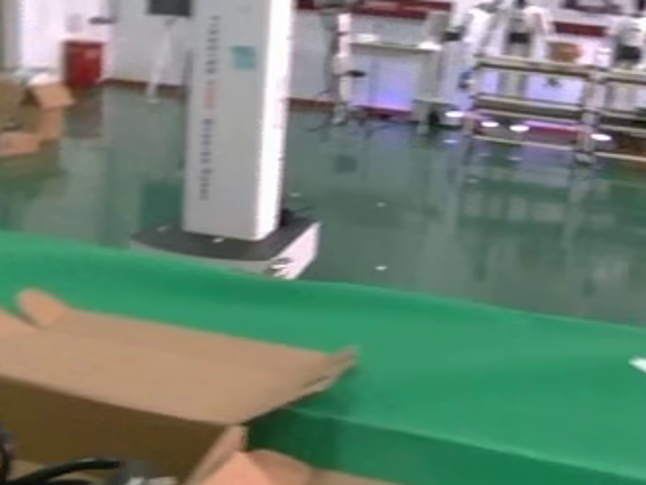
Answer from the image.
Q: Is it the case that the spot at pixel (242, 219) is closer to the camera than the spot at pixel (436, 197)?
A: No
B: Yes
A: B
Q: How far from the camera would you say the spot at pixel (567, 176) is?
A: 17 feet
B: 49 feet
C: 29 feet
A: A
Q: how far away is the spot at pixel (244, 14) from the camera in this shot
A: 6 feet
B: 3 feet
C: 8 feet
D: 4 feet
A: C
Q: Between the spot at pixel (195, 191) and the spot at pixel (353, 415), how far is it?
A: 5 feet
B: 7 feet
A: B
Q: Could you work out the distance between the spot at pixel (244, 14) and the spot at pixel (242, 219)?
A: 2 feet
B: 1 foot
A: A
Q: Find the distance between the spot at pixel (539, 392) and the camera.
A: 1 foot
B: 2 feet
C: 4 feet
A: B
